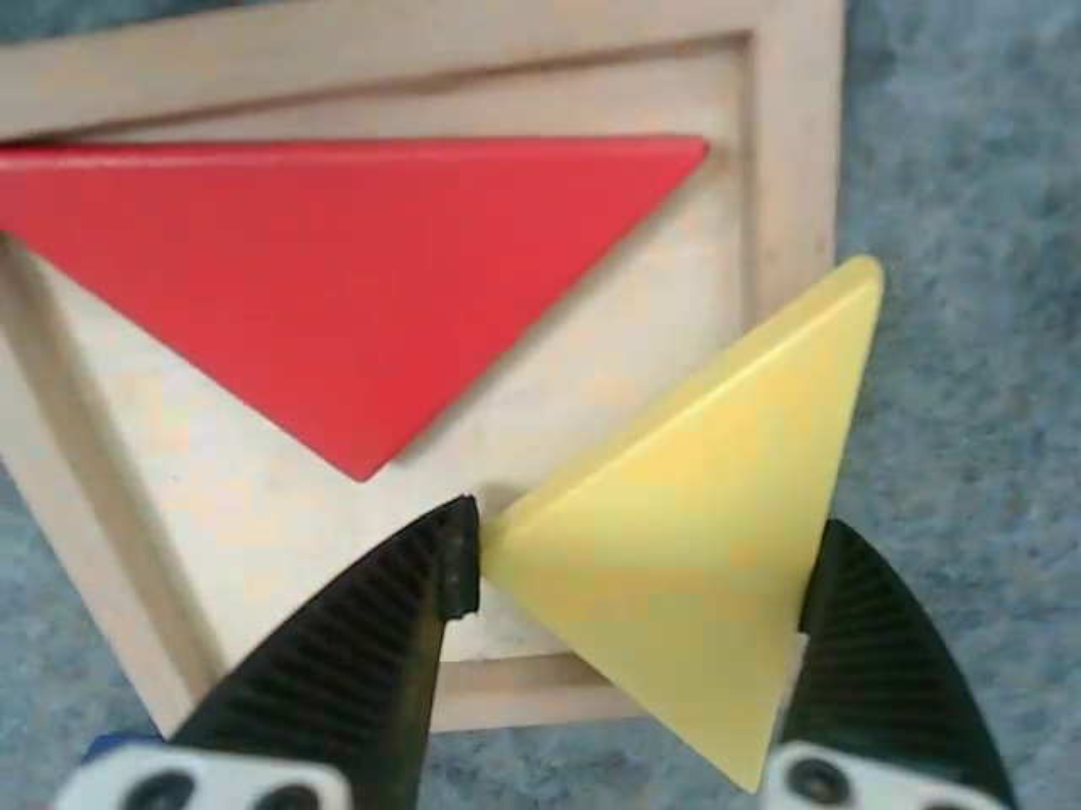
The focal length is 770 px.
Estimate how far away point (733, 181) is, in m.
0.112
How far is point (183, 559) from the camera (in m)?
0.147
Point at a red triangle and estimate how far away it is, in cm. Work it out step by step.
Position in the image: (357, 272)
Edge pixels: (353, 142), (358, 480)
Apparent size = √((358 - 353)² + (480 - 142)²) = 338 px
Physical size ≈ 5.5 cm
Distance = focal length · physical size / apparent size = 770 · 5.5 / 338 = 12.5 cm
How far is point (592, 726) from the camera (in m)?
0.166
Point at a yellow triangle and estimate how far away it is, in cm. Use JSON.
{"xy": [693, 525], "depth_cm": 11.1}
